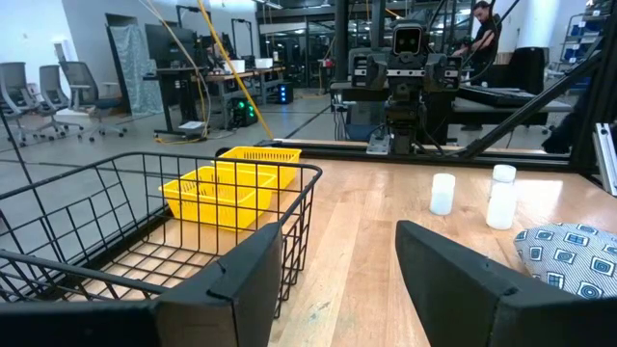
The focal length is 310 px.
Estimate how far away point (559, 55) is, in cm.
382.9
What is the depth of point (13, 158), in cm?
340.2
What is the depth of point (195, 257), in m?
0.416
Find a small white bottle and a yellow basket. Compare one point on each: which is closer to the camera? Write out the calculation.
Small white bottle: pixel (444, 181), depth ≈ 49.8 cm
Yellow basket: pixel (290, 155), depth ≈ 66.9 cm
Depths: 49.8 < 66.9
Answer: small white bottle
